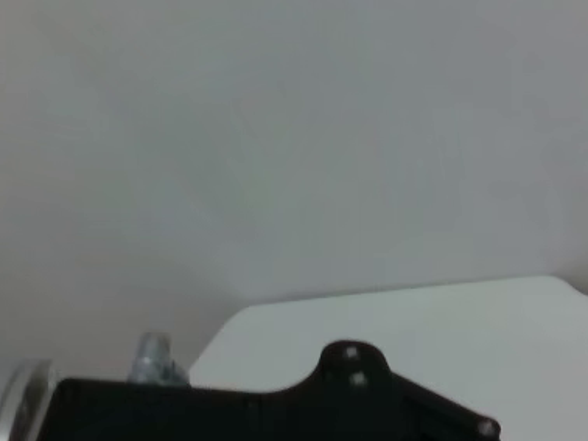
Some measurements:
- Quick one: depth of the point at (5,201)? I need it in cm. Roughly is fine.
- 78 centimetres
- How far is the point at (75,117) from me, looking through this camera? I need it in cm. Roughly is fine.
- 66 centimetres
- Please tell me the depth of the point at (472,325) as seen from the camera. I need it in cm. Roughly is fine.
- 58 centimetres
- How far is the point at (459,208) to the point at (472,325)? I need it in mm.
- 76 millimetres
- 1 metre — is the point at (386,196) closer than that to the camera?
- yes
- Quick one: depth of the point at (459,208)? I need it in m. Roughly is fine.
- 0.56 metres
